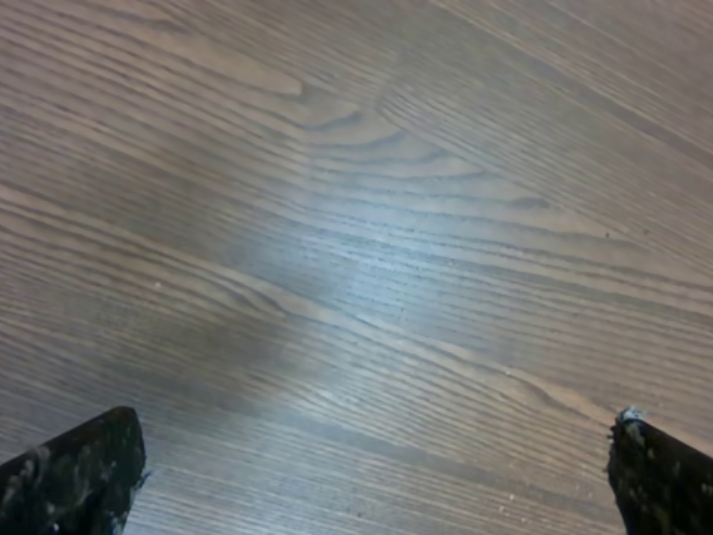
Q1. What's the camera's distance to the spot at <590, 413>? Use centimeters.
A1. 34.3 centimeters

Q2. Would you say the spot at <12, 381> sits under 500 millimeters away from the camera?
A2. yes

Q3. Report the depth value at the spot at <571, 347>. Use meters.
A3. 0.340 meters

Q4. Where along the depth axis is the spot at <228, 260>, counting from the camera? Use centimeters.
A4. 29.3 centimeters

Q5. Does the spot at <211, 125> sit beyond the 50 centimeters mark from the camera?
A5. no

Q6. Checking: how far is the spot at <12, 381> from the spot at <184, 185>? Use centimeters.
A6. 14.1 centimeters

